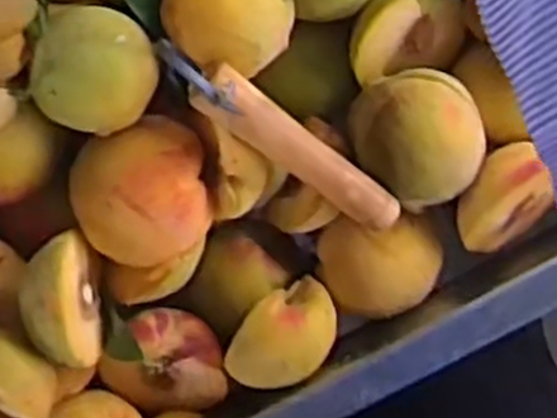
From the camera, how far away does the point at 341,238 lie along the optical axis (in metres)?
0.466

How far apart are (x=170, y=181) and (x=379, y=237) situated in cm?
10.8

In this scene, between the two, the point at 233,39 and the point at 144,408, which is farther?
the point at 144,408

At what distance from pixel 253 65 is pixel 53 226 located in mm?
130

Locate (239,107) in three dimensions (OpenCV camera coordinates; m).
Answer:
(-0.017, -0.044, 0.403)

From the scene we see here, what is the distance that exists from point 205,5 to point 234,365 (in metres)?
0.175

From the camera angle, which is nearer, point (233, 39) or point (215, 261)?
point (233, 39)

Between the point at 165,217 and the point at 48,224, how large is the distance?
0.235 ft

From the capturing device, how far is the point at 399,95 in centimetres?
44.1

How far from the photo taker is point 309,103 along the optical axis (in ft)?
1.535

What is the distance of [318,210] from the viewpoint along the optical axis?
0.453 m

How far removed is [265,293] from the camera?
1.551 feet

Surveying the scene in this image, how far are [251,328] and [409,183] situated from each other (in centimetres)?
10.2

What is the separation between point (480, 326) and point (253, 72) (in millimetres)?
165

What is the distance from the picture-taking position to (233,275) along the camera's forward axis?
1.551 feet

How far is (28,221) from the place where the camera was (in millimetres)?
460

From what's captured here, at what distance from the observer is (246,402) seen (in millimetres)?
479

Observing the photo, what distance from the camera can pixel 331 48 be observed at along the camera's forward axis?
1.519ft

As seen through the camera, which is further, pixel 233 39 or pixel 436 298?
pixel 436 298

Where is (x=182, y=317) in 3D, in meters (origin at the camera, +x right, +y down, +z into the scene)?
(-0.048, 0.054, 0.472)

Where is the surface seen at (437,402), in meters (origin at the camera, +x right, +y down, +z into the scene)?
(0.118, 0.142, 0.704)
